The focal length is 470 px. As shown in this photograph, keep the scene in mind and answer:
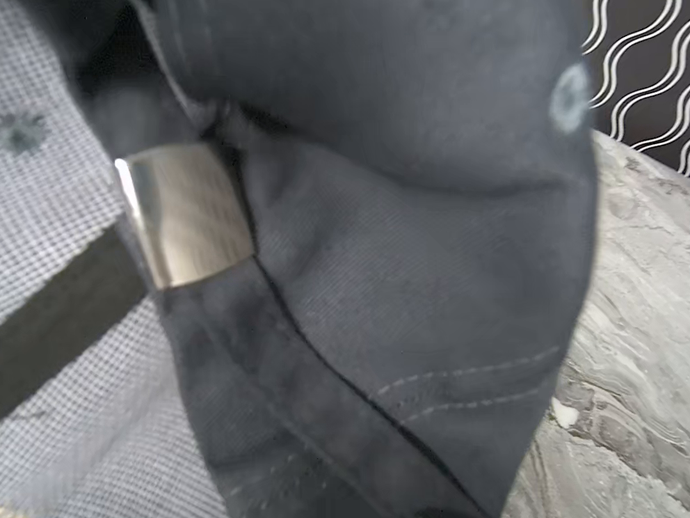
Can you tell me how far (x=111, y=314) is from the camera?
103 millimetres

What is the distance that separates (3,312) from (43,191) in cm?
2.4

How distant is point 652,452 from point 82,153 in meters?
0.411

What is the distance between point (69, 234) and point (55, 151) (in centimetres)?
1.6

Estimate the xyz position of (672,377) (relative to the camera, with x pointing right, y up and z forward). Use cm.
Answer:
(27.1, -9.2, 38.7)

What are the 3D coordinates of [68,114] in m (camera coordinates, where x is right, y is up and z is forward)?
(-0.056, 0.027, 0.095)

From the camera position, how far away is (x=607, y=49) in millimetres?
484

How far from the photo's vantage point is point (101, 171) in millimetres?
99

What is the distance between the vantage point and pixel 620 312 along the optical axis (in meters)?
0.407

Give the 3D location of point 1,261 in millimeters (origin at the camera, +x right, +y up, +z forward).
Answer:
(-67, -1, 89)

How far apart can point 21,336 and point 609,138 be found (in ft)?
1.882

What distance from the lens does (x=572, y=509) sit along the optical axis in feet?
1.028

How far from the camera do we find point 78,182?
0.097m

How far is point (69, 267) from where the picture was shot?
97 mm

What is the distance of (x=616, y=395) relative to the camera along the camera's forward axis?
36.5 centimetres

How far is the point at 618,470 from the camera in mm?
335
